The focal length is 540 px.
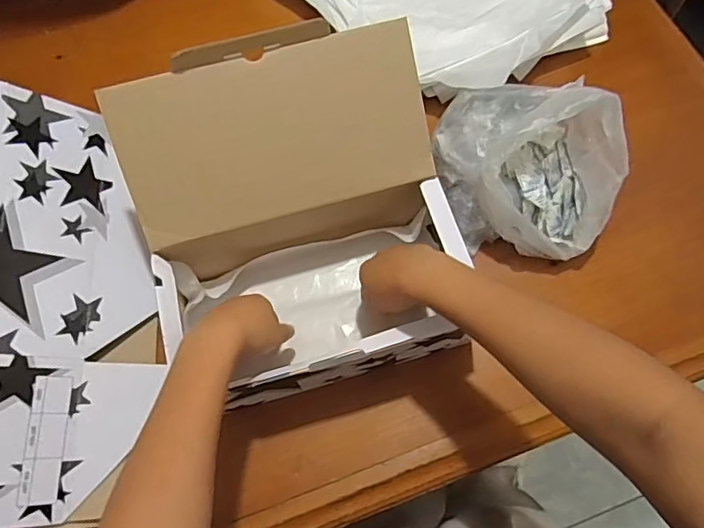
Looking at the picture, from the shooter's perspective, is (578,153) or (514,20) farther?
(514,20)

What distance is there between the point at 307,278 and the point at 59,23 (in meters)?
0.507

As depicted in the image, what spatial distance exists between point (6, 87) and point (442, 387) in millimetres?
544

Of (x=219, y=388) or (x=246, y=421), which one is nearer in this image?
(x=219, y=388)

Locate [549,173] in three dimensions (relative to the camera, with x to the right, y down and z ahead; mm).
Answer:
(208, -95, 571)

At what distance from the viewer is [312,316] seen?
562 mm

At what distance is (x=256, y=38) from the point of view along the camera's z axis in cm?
46.7

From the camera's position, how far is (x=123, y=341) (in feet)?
1.791

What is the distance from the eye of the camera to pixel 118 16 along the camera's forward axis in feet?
2.421

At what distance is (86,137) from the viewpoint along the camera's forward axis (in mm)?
585

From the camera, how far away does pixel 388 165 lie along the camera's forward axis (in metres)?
0.529

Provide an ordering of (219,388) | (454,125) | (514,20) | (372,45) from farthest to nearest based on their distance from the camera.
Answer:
(514,20) > (454,125) > (372,45) > (219,388)

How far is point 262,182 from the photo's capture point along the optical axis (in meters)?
0.526

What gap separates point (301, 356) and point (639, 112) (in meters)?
0.503

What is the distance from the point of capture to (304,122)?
1.671ft

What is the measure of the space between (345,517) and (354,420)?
88mm

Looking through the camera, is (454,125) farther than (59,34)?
No

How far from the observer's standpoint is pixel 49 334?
50.4cm

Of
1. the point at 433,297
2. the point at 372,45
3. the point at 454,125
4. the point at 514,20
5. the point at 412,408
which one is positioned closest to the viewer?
the point at 433,297

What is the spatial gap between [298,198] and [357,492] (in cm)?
29.0

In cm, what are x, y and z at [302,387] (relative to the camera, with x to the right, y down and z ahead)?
(-4.9, 12.1, 53.3)

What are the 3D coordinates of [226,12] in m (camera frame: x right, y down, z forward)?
(-0.168, -0.337, 0.724)

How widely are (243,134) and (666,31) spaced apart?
0.563 meters
